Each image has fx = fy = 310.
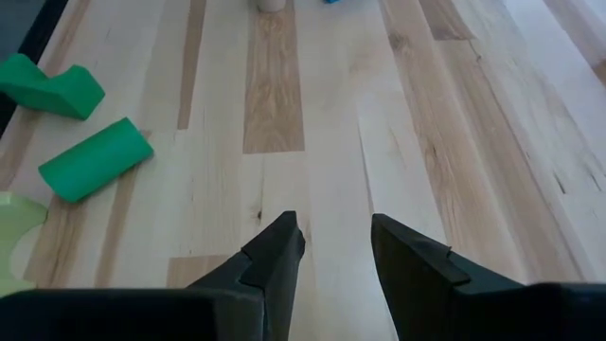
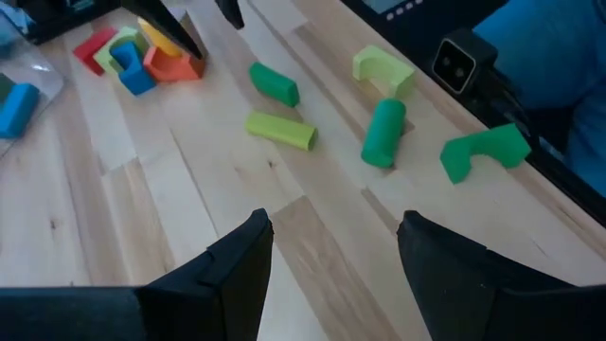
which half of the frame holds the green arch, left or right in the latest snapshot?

Right

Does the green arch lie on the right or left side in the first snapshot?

Left

